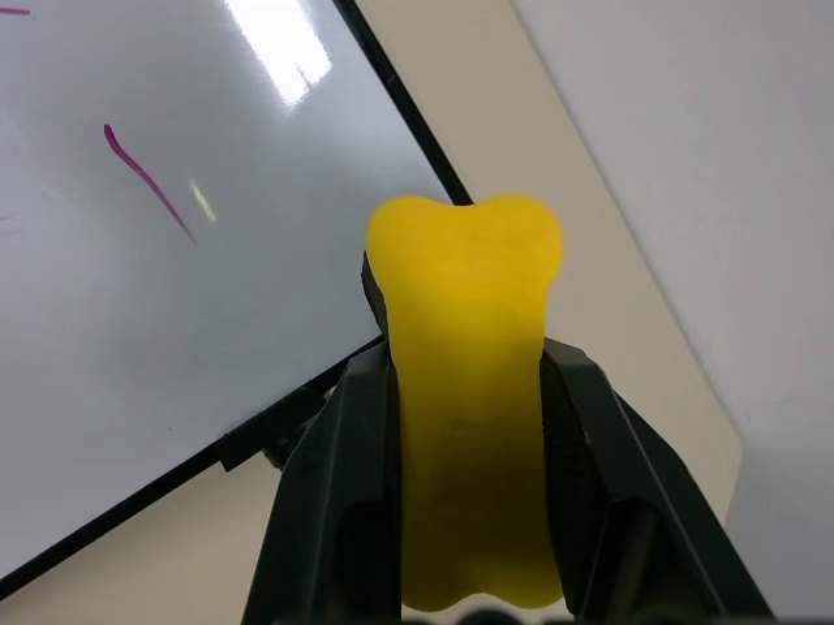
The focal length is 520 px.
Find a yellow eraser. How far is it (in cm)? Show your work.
Position in the image: (464, 274)
Endpoints: (464, 208), (468, 596)
Span in the image = √((468 − 464)² + (596 − 208)²) = 388 px
Physical span ≈ 6.3 cm
Depth = focal length × physical span ÷ span in the image = 520 × 6.3 ÷ 388 = 8.4 cm
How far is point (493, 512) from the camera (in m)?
0.08
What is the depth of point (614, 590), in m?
0.07
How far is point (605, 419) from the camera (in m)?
0.07
